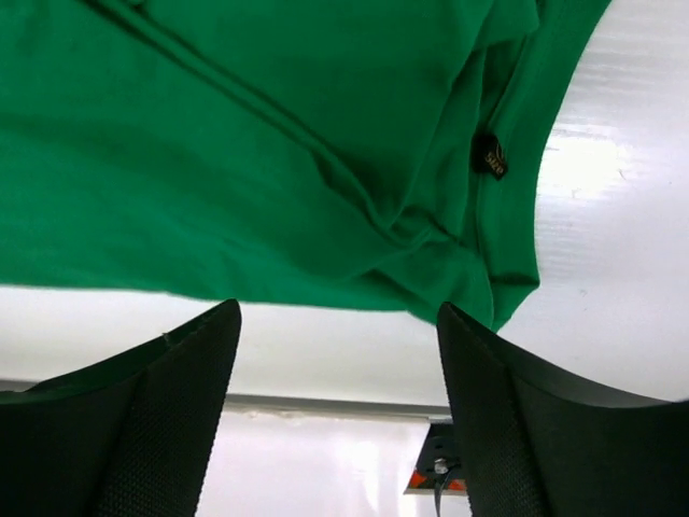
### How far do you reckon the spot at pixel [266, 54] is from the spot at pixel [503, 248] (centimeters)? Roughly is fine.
~13cm

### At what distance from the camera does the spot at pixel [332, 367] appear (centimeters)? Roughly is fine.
~27cm

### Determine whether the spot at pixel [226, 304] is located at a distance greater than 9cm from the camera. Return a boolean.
true

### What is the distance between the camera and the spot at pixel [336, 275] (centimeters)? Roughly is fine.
~19cm

